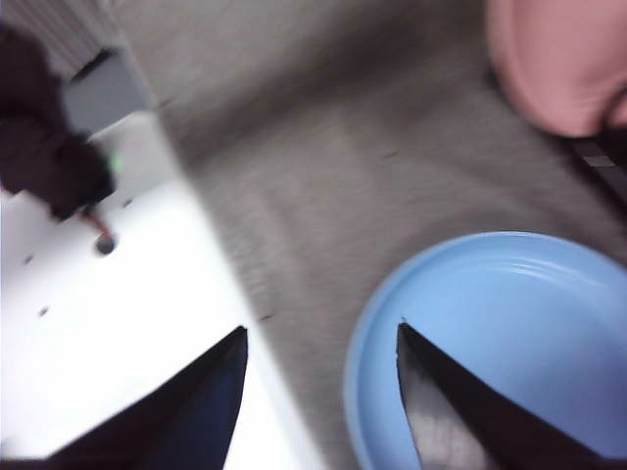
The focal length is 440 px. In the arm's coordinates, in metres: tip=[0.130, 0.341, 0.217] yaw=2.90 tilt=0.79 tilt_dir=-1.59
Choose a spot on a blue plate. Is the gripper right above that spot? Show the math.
Blue plate: pixel (500, 343)
Where the gripper would land: (379, 383)
Offset right in the picture: about 0.078 m
Offset up in the picture: about 0.025 m
Picture right, in the arm's axes = (cos(yaw), sin(yaw)) = (cos(2.90), sin(2.90)) = (-0.971, 0.239)
Picture up, in the arm's axes = (-sin(yaw), cos(yaw)) = (-0.239, -0.971)
Move = offset right * picture right + offset up * picture up = 0.078 * (-0.971, 0.239) + 0.025 * (-0.239, -0.971) = (-0.082, -0.006) m
Target = tip + move = (0.130, 0.341) + (-0.082, -0.006) = (0.048, 0.335) m
Length of the move = sqrt((-0.082)^2 + (-0.006)^2) = 0.082 m
Lined up (within 0.02 m)? 0.082 >= 0.02, so no
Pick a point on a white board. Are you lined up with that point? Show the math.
White board: pixel (127, 334)
Where the gripper would land: (379, 383)
Offset right in the picture: about -0.188 m
Offset up in the picture: about 0.035 m
Picture right, in the arm's axes = (cos(yaw), sin(yaw)) = (cos(2.90), sin(2.90)) = (-0.971, 0.239)
Picture up, in the arm's axes = (-sin(yaw), cos(yaw)) = (-0.239, -0.971)
Move = offset right * picture right + offset up * picture up = -0.188 * (-0.971, 0.239) + 0.035 * (-0.239, -0.971) = (0.174, -0.079) m
Target = tip + move = (0.130, 0.341) + (0.174, -0.079) = (0.304, 0.262) m
Length of the move = sqrt(0.174^2 + (-0.079)^2) = 0.191 m
Lined up (within 0.02 m)? 0.191 >= 0.02, so no
